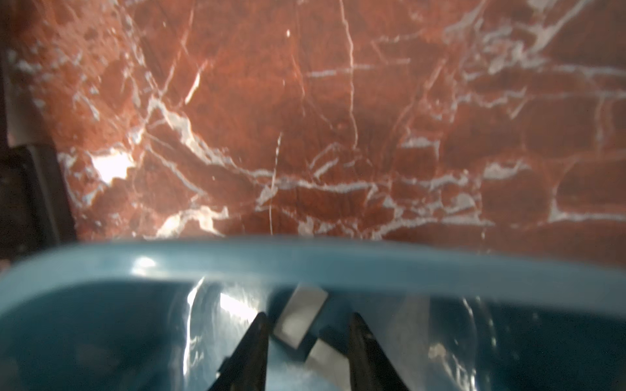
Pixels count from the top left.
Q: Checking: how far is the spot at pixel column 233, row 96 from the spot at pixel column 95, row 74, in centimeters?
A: Roughly 6.8cm.
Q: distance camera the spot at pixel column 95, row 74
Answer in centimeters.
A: Its depth is about 10.4cm.
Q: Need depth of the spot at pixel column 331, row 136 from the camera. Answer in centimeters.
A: Roughly 9.7cm from the viewpoint.
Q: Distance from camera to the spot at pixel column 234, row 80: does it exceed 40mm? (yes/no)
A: yes
